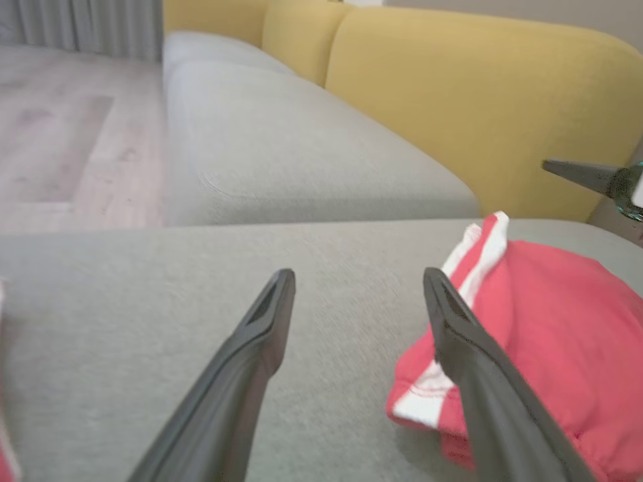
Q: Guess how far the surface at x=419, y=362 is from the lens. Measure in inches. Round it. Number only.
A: 6
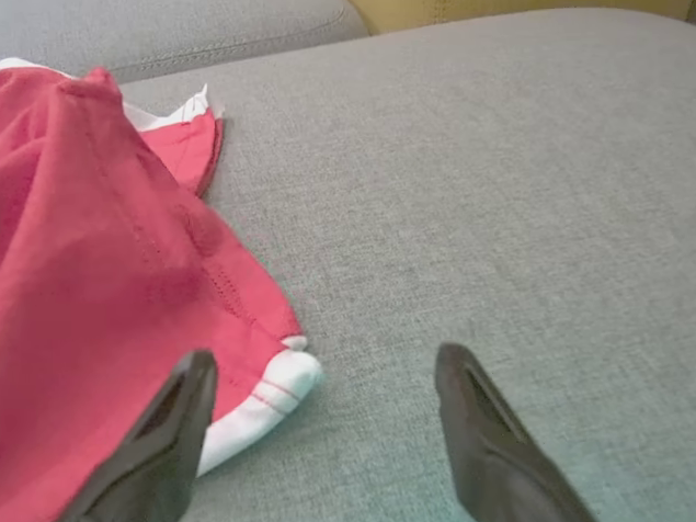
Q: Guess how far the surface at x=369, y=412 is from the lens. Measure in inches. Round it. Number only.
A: 6
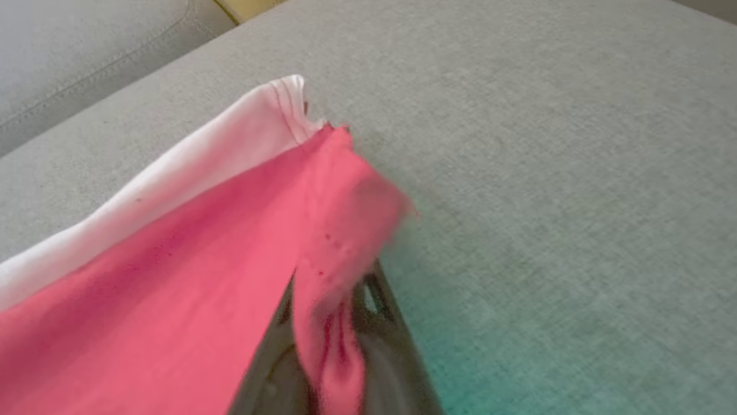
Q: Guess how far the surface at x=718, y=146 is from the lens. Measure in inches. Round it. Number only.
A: 6
